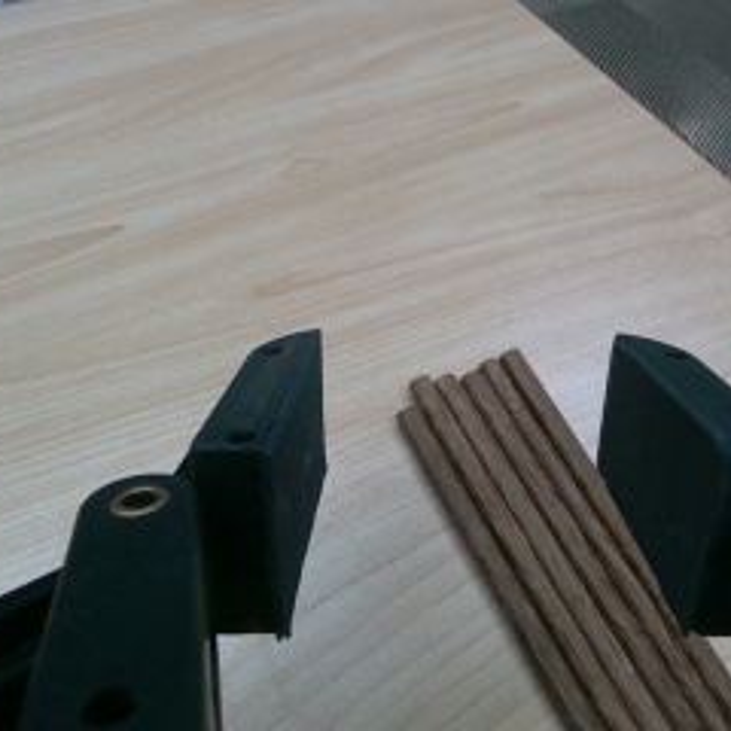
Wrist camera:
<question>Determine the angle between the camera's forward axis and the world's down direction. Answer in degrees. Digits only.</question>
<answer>36</answer>
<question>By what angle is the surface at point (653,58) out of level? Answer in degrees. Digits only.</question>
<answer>0</answer>
